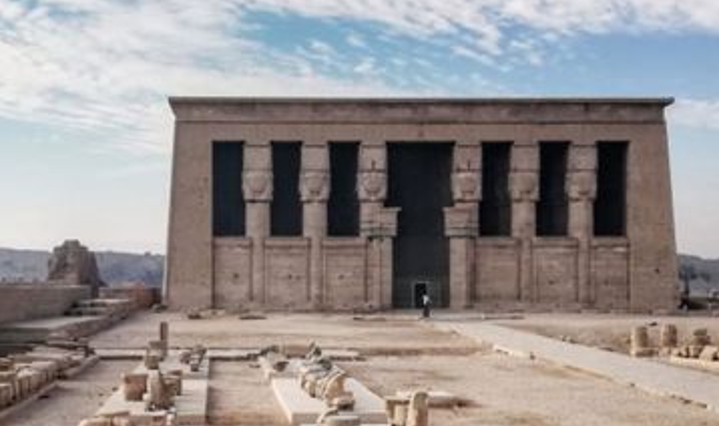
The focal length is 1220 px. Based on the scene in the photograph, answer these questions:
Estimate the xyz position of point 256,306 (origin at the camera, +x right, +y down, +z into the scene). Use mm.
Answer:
(-3816, 3430, 44970)

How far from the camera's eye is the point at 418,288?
47.2 meters

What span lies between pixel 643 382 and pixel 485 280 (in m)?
26.9

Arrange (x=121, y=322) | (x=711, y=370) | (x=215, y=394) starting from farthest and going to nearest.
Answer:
1. (x=121, y=322)
2. (x=711, y=370)
3. (x=215, y=394)

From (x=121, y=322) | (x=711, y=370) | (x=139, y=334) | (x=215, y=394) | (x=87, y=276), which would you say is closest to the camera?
(x=215, y=394)

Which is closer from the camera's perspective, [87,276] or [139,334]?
[139,334]

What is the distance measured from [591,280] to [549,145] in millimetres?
5794

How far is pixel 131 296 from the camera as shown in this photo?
44.3 meters

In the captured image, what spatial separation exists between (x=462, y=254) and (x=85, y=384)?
27584 mm

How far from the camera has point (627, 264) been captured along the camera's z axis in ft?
152

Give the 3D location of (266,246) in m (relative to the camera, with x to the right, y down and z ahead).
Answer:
(-3.50, 1.23, 45.56)

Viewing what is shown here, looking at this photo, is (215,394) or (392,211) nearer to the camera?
(215,394)

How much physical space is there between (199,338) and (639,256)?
2137 cm

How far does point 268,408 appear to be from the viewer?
54.3ft

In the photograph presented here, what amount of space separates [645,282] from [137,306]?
1889 centimetres

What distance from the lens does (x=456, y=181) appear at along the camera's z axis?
4598cm

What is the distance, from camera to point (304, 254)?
45603mm

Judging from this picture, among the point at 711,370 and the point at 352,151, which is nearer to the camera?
the point at 711,370

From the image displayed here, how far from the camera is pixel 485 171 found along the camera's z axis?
49.2 m

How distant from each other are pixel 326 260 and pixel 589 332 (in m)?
14.5

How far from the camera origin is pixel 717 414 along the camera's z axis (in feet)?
52.7

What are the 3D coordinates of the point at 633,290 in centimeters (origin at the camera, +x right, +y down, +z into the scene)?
(1017, 286, 4614)

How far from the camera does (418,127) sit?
151 ft
